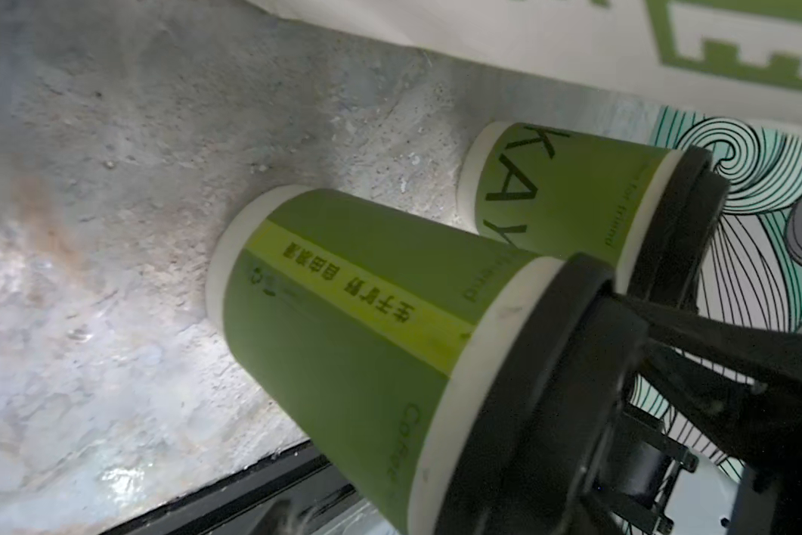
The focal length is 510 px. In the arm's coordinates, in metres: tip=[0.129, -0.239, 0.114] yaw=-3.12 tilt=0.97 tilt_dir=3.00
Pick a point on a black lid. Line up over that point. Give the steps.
Black lid: at (514, 418)
Going straight down, the gripper lands at: (133, 290)
Gap right in the picture ≈ 0.022 m
Gap up in the picture ≈ 0.006 m (measured parallel to the ground, though from here the point appears below the landing spot)
Picture right, in the arm's axes = (cos(yaw), sin(yaw)) = (cos(-3.12), sin(-3.12)) = (-1.000, -0.022)
Picture up, in the arm's axes = (-sin(yaw), cos(yaw)) = (0.022, -1.000)
Move = gap right × picture right + gap up × picture up = 0.022 × (-1.000, -0.022) + 0.006 × (0.022, -1.000) = (-0.022, -0.006) m
Target = tip + move = (0.129, -0.239) + (-0.022, -0.006) = (0.107, -0.245) m
Distance to move = √((-0.022)² + (-0.006)²) = 0.023 m
Lined up before the move (within 0.02 m)? 0.023 ≥ 0.02, so no
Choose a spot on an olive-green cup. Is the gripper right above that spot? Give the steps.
Olive-green cup: at (349, 333)
Going straight down, the gripper lands at: (133, 290)
Gap right in the picture ≈ 0.021 m
Gap up in the picture ≈ 0.004 m
Picture right, in the arm's axes = (cos(yaw), sin(yaw)) = (cos(-3.12), sin(-3.12)) = (-1.000, -0.022)
Picture up, in the arm's axes = (-sin(yaw), cos(yaw)) = (0.022, -1.000)
Move = gap right × picture right + gap up × picture up = 0.021 × (-1.000, -0.022) + 0.004 × (0.022, -1.000) = (-0.021, -0.004) m
Target = tip + move = (0.129, -0.239) + (-0.021, -0.004) = (0.108, -0.243) m
Distance to move = √((-0.021)² + (-0.004)²) = 0.021 m
Lined up (within 0.02 m)? 0.021 ≥ 0.02, so no
